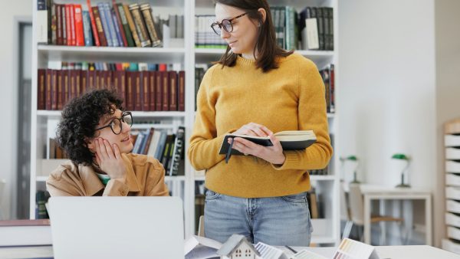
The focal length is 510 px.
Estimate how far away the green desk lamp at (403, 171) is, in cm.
478.1
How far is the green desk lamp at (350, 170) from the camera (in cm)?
603.5
